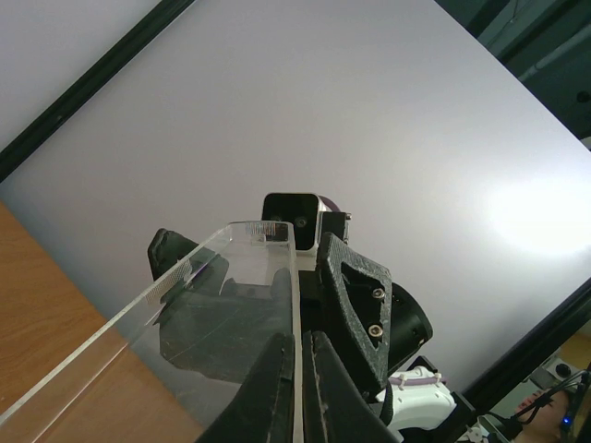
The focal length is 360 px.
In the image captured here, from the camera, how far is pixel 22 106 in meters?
0.701

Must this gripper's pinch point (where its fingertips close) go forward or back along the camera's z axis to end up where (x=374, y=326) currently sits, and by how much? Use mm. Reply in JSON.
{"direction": "forward", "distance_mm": 76}

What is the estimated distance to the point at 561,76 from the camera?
215.7cm

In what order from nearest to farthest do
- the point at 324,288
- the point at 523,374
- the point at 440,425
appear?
1. the point at 324,288
2. the point at 440,425
3. the point at 523,374

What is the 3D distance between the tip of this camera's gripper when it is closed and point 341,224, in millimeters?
159

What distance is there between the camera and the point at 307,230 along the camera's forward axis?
24.7 centimetres

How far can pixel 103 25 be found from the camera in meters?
0.702

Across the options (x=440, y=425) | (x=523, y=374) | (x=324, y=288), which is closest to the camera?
(x=324, y=288)

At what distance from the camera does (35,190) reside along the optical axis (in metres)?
0.774

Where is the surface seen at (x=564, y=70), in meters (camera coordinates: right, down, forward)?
(1.619, -0.905, 2.126)

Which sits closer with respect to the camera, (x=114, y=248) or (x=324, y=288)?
(x=324, y=288)

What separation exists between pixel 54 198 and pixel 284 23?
2.041 ft

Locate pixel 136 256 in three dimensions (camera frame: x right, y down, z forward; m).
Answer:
(-0.328, 0.070, 0.757)

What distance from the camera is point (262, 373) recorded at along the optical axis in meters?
0.069

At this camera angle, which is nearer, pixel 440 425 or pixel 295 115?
pixel 440 425

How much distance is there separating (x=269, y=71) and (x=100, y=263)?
54.1 cm

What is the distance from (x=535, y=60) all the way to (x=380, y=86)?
2095 mm

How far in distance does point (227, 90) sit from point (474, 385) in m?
0.784

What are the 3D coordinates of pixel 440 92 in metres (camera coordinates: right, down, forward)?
(0.308, -0.271, 0.748)

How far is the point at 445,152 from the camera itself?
0.739 m

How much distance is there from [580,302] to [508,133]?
0.356m

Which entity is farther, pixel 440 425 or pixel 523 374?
pixel 523 374

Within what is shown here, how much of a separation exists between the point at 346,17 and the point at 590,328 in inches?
30.93

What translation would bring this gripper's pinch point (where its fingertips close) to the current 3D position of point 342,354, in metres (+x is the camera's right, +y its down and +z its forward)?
(0.020, 0.022, 0.059)

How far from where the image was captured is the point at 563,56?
6.857 ft

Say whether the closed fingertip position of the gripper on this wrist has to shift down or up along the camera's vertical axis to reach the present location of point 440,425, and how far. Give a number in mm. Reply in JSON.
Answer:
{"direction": "down", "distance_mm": 214}

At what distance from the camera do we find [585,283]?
69.5cm
